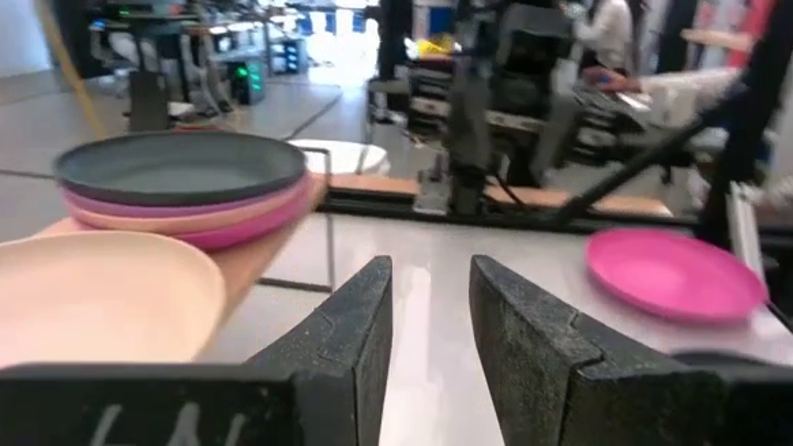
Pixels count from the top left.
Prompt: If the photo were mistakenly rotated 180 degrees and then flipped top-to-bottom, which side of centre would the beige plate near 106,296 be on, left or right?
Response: Right.

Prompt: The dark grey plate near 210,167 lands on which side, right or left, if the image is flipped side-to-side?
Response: Right.

